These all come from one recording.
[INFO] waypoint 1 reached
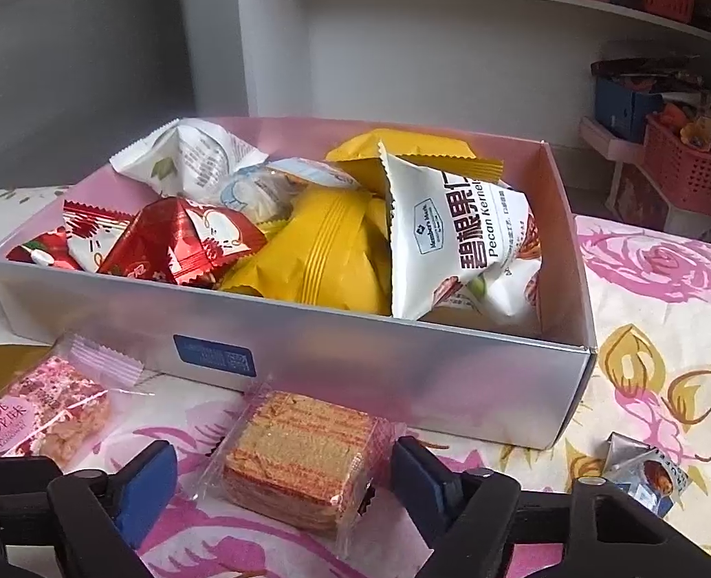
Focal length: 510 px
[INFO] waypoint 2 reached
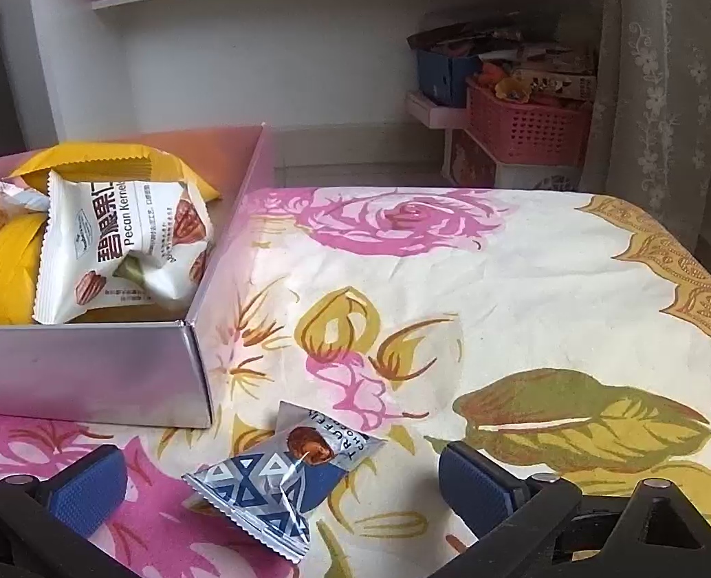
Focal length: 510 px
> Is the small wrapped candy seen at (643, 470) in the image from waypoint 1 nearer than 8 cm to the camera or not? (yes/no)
No
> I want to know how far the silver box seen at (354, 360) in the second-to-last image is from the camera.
16.1 cm
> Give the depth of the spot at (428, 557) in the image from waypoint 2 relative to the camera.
13.2 cm
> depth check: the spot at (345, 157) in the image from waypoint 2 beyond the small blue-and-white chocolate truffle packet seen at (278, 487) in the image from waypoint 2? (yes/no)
Yes
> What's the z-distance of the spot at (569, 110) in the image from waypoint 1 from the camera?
104.4 cm
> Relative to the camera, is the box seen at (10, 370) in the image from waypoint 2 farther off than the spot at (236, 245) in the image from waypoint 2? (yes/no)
No
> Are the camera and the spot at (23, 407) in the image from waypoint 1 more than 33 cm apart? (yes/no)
No
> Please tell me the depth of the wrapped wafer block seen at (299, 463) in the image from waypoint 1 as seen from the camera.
13.7 cm
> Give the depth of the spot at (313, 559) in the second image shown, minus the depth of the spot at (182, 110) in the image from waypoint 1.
-86.8 cm
